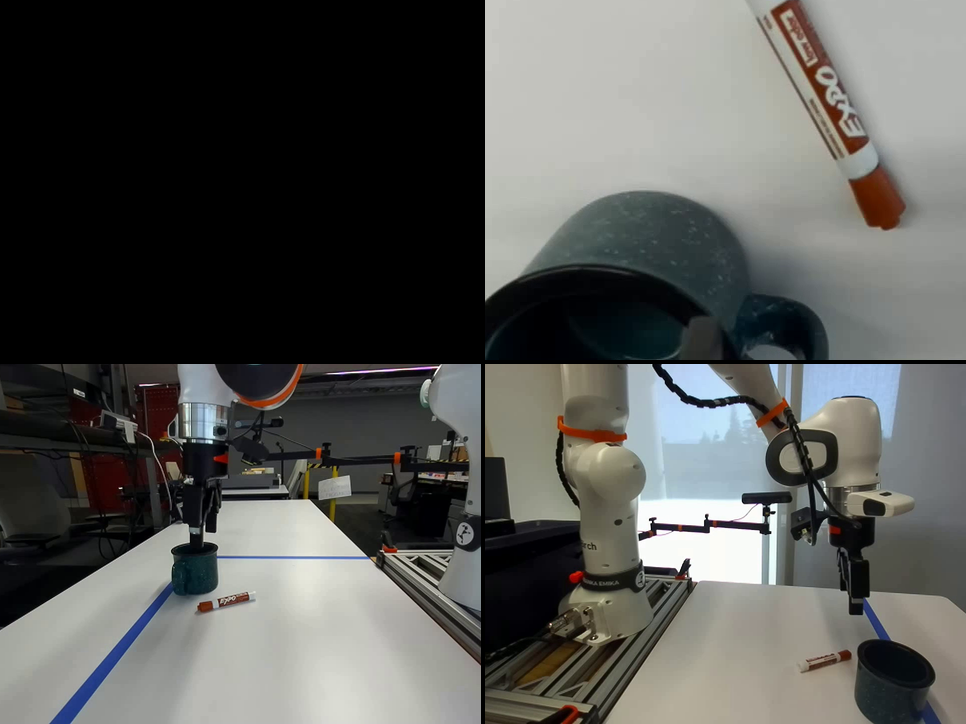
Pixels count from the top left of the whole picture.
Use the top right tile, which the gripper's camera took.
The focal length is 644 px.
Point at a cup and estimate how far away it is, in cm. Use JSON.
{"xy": [661, 235], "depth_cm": 23.8}
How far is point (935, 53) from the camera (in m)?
0.26
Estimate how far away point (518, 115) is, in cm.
27.2
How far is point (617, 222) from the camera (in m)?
0.24
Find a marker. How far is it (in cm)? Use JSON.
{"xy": [821, 88], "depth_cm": 25.2}
